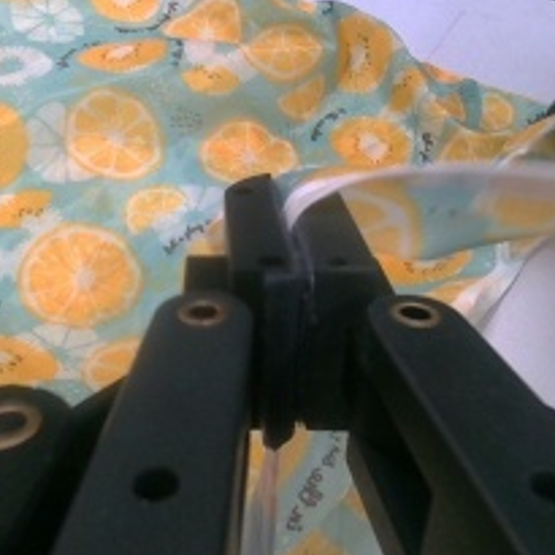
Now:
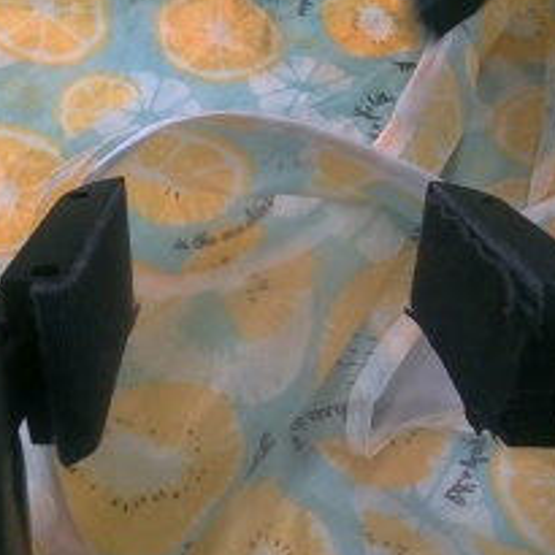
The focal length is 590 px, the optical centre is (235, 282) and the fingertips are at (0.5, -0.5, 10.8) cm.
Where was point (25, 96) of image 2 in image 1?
[100, 202]
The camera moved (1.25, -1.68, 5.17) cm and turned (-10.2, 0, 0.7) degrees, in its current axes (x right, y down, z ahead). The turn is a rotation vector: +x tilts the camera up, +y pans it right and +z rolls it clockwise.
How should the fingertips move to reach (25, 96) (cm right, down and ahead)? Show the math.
Match in image 1: (100, 202)
Lens distortion: small
With the camera's turn undone = (100, 202) rotated by (10.2, 0, -0.7) degrees = (93, 93)
Disparity in x = 93 − 25 = 68 px
Pixels from centre = 93 − 235 = -142 px
Depth = (focal length × move right − pixels from centre × move ahead) / disparity = (590 × 1.25 − (-142) × 5.17) / 68 = (737.5 − (-734.14)) / 68 = 1471.64 / 68 = 21.6 cm
Right of the camera = (x − centre x) × depth / focal length = (25 − 235) × 21.6 / 590 = -7.7 cm
Down from the camera = (y − centre y) × depth / focal length = (96 − 282) × 21.6 / 590 = -6.8 cm
From the fingertips = (right, down, depth) − fingertips = (-7.7, -6.8, 21.6) − (0.5, -0.5, 10.8) = (-8.2, -6.3, 10.8) cm
Between the fingers? no
